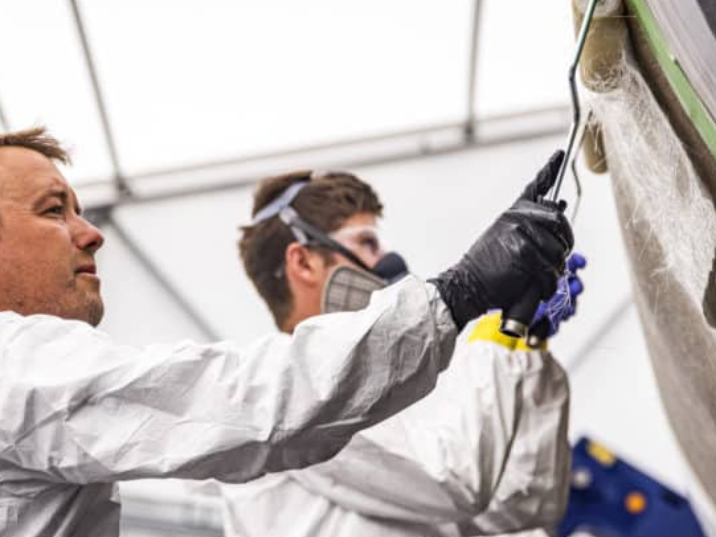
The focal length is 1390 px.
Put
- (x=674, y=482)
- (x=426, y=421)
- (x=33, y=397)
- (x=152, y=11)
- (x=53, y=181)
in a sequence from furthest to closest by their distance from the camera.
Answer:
(x=674, y=482), (x=152, y=11), (x=426, y=421), (x=53, y=181), (x=33, y=397)

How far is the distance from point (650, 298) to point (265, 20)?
384cm

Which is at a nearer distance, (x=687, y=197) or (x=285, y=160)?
(x=687, y=197)

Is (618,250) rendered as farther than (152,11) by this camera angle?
Yes

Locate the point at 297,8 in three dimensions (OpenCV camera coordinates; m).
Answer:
(-0.25, -1.09, 5.89)

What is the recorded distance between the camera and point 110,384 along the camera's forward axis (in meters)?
1.31

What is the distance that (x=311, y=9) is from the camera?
19.4ft

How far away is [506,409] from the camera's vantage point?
6.79 ft

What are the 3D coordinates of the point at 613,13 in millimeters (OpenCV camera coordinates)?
(257, -256, 1416)

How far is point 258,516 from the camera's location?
2.18 meters

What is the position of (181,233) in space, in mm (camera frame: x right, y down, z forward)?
(-814, -161, 6467)

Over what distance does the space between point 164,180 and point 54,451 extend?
5238 mm

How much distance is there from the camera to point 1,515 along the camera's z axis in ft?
4.64

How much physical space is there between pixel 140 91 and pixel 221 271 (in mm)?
906

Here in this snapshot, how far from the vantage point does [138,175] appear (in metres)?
6.49

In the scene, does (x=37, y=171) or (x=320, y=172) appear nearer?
(x=37, y=171)

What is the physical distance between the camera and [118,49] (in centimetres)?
591

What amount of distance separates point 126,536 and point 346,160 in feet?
6.51

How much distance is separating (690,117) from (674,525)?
3206 mm

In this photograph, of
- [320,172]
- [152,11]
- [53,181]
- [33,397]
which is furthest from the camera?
[152,11]

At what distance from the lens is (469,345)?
7.25 feet

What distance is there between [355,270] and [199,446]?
43.7 inches

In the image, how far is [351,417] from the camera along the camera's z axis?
4.21ft
